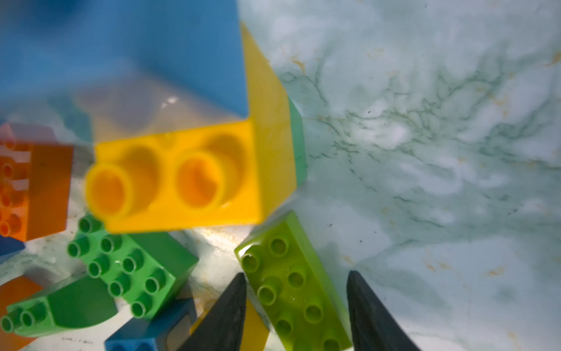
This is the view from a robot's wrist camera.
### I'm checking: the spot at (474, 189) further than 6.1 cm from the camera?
yes

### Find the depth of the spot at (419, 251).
10 cm or so.

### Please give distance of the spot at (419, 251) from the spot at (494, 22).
~11 cm

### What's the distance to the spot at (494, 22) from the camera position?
Roughly 9 cm from the viewpoint.

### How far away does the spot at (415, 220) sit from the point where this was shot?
Depth: 10 cm.

